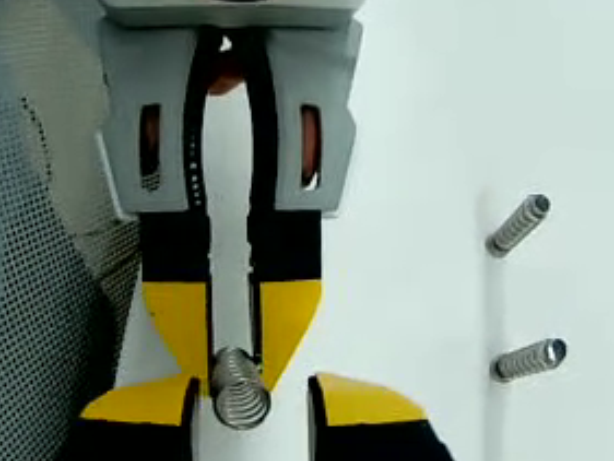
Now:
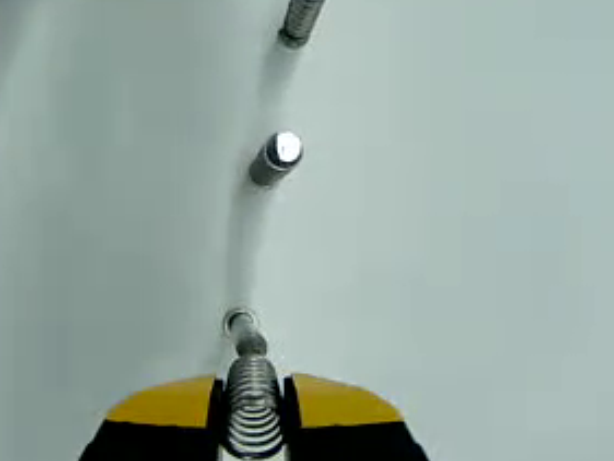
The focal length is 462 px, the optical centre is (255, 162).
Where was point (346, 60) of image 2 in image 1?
[538, 258]
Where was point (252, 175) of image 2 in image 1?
[499, 373]
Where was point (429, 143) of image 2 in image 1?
[605, 309]
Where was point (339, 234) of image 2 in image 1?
[561, 402]
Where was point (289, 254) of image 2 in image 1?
[529, 429]
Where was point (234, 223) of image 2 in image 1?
[487, 417]
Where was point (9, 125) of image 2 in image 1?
hidden
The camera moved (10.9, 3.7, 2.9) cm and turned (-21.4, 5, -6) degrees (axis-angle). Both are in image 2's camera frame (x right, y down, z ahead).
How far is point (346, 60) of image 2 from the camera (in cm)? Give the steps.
Match in image 1: (538, 258)
Lens distortion: too large to triangulate
Depth by eye ≈ 25.3 cm
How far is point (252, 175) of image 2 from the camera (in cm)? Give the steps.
Match in image 1: (499, 373)
Lens distortion: too large to triangulate
Depth by eye ≈ 23.2 cm
